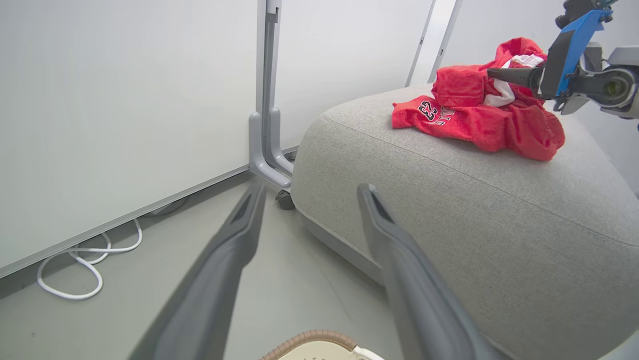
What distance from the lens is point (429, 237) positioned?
361 mm

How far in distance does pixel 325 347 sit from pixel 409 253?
315mm

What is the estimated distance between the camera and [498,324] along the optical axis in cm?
33.1

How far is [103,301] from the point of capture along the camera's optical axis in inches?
17.06

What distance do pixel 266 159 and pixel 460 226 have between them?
0.621 metres

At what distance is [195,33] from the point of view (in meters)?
0.473

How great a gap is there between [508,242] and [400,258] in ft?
1.067

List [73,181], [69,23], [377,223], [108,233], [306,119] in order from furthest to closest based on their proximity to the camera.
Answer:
[306,119], [108,233], [73,181], [69,23], [377,223]

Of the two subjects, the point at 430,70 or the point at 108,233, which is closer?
the point at 108,233

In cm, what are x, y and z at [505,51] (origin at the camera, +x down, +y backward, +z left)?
(-18.3, -35.7, -28.2)

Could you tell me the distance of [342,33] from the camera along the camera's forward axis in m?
0.819

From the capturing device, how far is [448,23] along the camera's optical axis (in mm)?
1233

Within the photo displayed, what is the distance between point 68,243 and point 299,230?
18.97 inches

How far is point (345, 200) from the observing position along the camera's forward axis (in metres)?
0.447

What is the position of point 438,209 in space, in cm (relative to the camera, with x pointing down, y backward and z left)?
(5.2, -34.4, -16.8)

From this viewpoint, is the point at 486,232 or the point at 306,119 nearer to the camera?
the point at 486,232

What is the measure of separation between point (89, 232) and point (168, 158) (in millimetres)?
210

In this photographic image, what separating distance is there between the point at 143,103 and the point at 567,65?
0.634 metres

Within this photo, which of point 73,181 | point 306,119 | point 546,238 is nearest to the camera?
point 546,238

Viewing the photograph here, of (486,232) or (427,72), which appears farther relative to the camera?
(427,72)

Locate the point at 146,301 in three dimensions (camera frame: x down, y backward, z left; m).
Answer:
(0.244, -0.449, 0.329)

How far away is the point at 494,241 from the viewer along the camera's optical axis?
30.7cm

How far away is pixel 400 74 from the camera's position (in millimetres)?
1343
